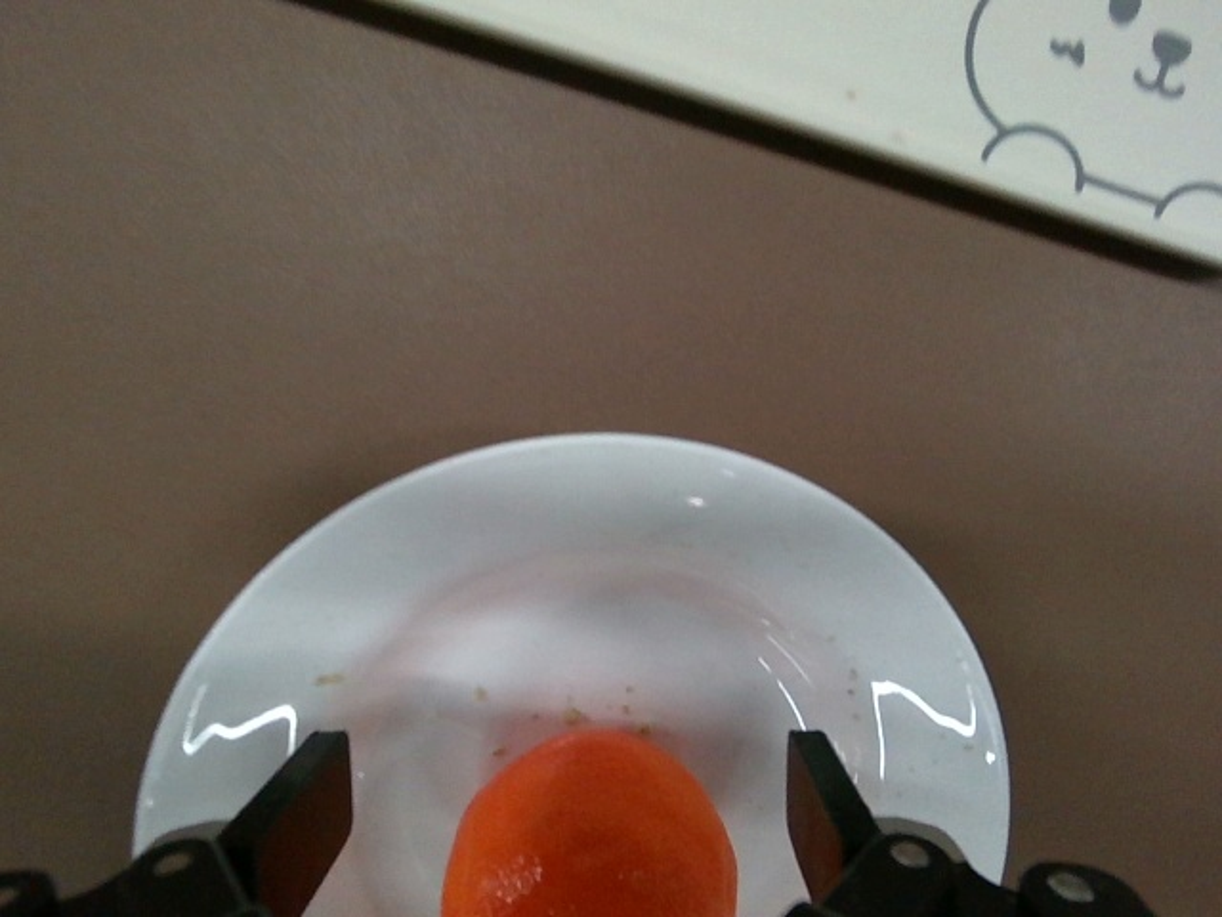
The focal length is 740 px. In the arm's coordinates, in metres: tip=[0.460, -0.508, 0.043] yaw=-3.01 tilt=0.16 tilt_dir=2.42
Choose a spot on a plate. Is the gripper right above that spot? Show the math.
Plate: pixel (673, 591)
Going straight down, the gripper lands at: (563, 648)
Offset right in the picture: about 0.032 m
Offset up in the picture: about 0.017 m
Picture right, in the arm's axes = (cos(yaw), sin(yaw)) = (cos(-3.01), sin(-3.01)) = (-0.991, -0.131)
Picture up, in the arm's axes = (-sin(yaw), cos(yaw)) = (0.131, -0.991)
Move = offset right * picture right + offset up * picture up = 0.032 * (-0.991, -0.131) + 0.017 * (0.131, -0.991) = (-0.029, -0.021) m
New position = tip + move = (0.460, -0.508) + (-0.029, -0.021) = (0.431, -0.529) m
Length of the move = sqrt((-0.029)^2 + (-0.021)^2) = 0.036 m
Lined up (within 0.02 m)? 0.036 >= 0.02, so no
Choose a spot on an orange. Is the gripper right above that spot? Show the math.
Orange: pixel (596, 826)
Going straight down, the gripper lands at: (563, 648)
Offset right in the picture: about 0.004 m
Offset up in the picture: about -0.014 m
Picture right, in the arm's axes = (cos(yaw), sin(yaw)) = (cos(-3.01), sin(-3.01)) = (-0.991, -0.131)
Picture up, in the arm's axes = (-sin(yaw), cos(yaw)) = (0.131, -0.991)
Move = offset right * picture right + offset up * picture up = 0.004 * (-0.991, -0.131) + (-0.014) * (0.131, -0.991) = (-0.006, 0.013) m
New position = tip + move = (0.460, -0.508) + (-0.006, 0.013) = (0.454, -0.495) m
Length of the move = sqrt((-0.006)^2 + 0.013^2) = 0.014 m
Lined up (within 0.02 m)? 0.014 < 0.02, so yes
